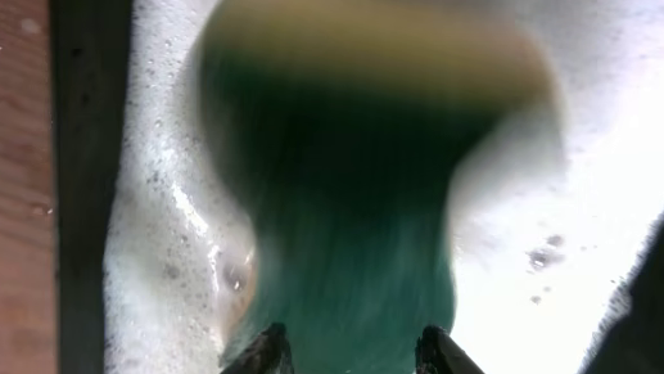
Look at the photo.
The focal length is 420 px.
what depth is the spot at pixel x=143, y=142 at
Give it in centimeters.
The camera is 14.0 centimeters from the spot at pixel x=143, y=142.
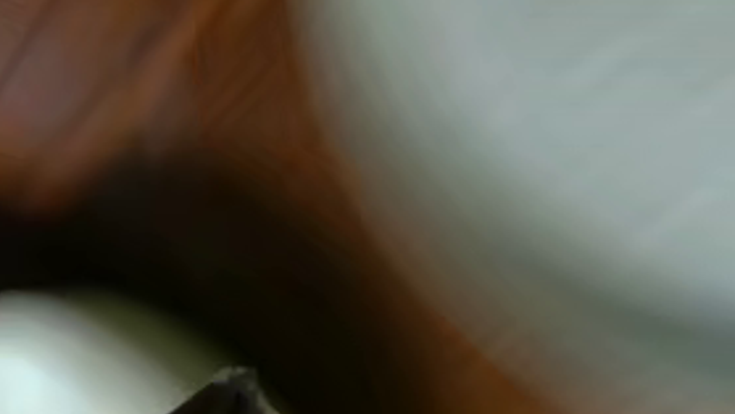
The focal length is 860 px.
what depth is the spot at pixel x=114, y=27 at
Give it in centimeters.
The camera is 25.5 centimeters from the spot at pixel x=114, y=27.
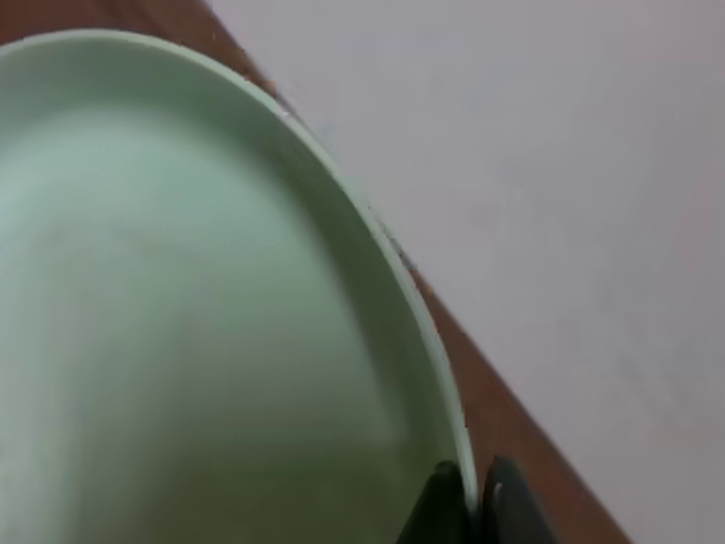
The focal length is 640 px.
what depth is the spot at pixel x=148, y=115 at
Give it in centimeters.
The camera is 13.3 centimeters from the spot at pixel x=148, y=115.
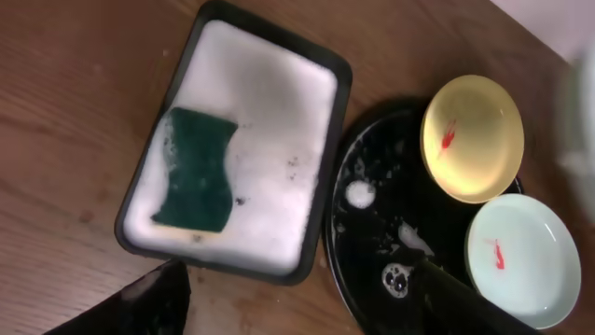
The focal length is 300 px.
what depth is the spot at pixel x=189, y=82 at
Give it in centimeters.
The camera is 32.1 centimeters from the spot at pixel x=189, y=82.
